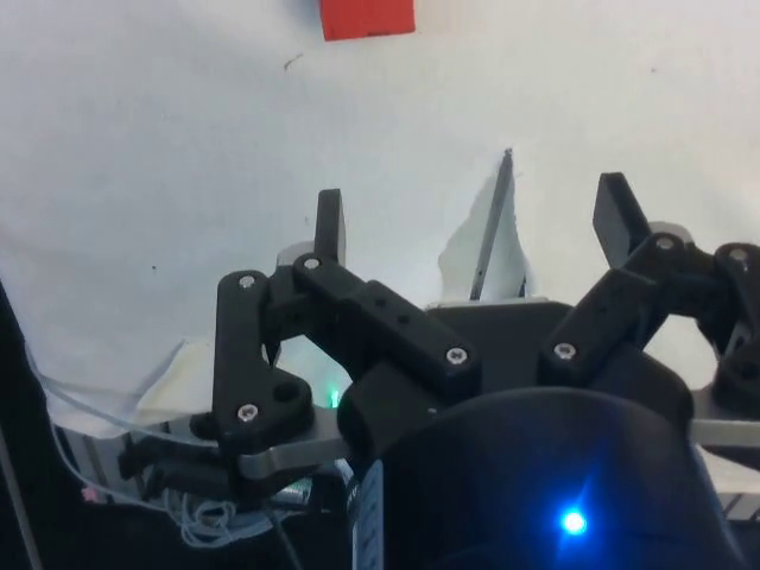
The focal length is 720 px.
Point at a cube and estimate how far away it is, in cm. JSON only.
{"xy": [367, 18], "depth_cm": 38.0}
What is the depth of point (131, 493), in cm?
80.4
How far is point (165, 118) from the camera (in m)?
0.478
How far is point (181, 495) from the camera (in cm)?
78.5
